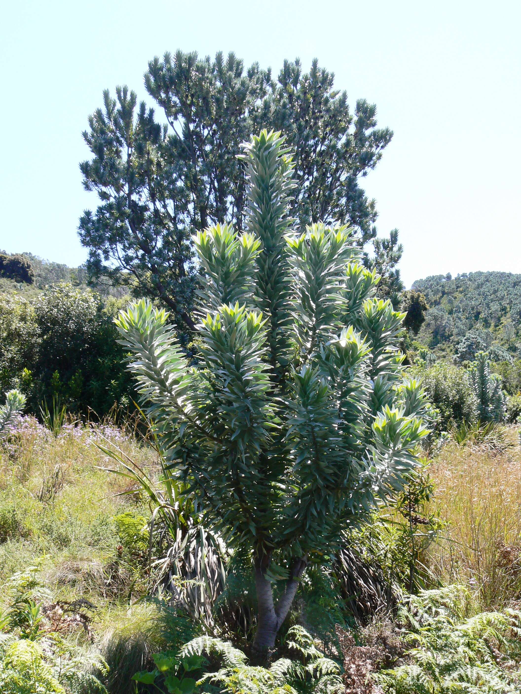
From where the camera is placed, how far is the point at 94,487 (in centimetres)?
554

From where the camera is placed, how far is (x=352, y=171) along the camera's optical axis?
1491cm

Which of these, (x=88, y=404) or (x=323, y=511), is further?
(x=88, y=404)

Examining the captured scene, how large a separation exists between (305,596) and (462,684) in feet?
3.31

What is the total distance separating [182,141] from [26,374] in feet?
25.1

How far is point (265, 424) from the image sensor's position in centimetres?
198

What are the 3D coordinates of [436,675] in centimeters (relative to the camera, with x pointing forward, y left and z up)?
(202, -78, -146)

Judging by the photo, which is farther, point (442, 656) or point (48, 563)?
point (48, 563)

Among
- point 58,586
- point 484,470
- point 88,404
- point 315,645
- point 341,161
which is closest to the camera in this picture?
point 315,645

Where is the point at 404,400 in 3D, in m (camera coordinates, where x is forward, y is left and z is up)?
(2.38, -0.75, -0.28)

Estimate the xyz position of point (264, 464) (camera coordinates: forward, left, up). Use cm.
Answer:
(240, -2, -62)

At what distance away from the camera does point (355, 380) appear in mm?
2123

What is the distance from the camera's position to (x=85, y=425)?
8.78 m

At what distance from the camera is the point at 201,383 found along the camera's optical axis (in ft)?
7.20

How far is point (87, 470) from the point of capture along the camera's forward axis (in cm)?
631

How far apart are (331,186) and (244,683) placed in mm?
14761

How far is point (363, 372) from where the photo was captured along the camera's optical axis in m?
2.34

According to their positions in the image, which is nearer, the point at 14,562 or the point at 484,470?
the point at 14,562

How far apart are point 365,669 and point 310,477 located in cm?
100

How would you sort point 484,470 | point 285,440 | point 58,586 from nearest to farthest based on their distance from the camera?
point 285,440, point 58,586, point 484,470

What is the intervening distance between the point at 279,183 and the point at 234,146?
38.4 feet

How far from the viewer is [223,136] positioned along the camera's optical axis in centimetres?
1293

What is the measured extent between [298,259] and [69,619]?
2.59 meters
